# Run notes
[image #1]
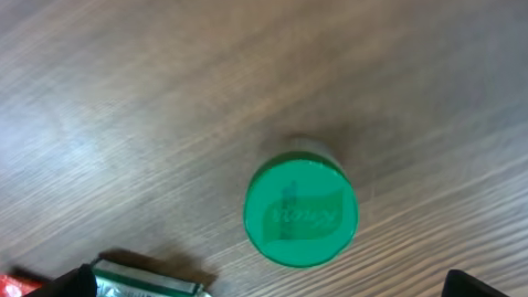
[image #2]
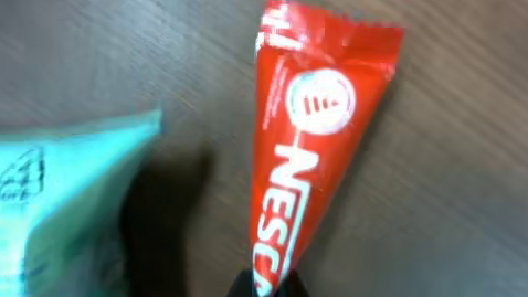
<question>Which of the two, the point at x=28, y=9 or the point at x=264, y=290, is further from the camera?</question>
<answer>The point at x=28, y=9.</answer>
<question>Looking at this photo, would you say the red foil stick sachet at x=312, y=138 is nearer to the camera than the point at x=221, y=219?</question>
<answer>Yes.</answer>
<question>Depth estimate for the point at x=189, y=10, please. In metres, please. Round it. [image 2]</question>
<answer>About 0.10 meters.</answer>
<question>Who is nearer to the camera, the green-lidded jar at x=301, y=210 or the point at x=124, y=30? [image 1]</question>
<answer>The green-lidded jar at x=301, y=210.</answer>
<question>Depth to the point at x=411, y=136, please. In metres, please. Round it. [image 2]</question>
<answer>About 0.10 meters.</answer>
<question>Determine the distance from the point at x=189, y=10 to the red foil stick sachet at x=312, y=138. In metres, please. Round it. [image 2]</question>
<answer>About 0.05 meters.</answer>
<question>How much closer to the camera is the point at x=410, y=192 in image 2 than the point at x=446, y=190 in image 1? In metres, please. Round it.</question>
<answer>0.18 meters.</answer>
